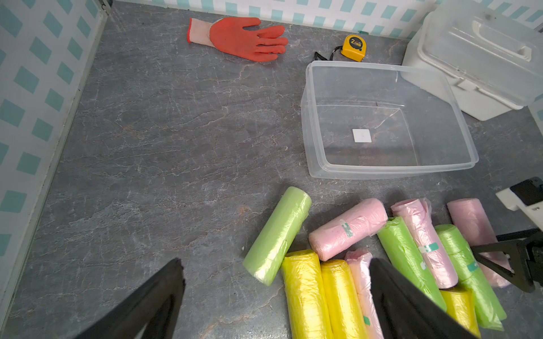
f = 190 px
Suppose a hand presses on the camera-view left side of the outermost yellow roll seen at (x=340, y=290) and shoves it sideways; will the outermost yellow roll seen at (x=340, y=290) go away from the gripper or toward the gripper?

away from the gripper

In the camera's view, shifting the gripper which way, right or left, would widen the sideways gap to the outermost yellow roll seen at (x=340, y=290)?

left

